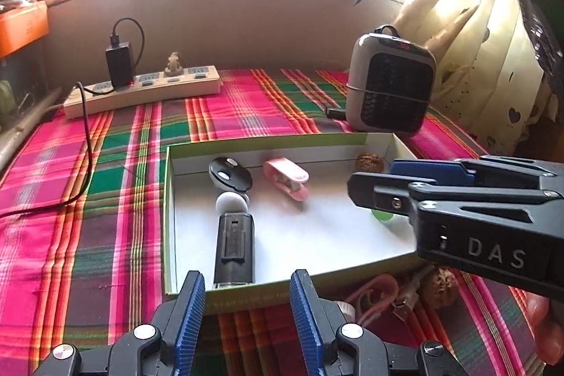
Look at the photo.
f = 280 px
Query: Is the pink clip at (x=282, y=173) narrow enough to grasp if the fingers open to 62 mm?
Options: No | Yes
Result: Yes
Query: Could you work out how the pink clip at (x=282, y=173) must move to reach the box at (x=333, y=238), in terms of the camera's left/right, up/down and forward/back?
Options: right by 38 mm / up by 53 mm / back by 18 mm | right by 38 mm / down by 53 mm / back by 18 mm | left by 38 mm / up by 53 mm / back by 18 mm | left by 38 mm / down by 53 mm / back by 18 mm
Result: right by 38 mm / down by 53 mm / back by 18 mm
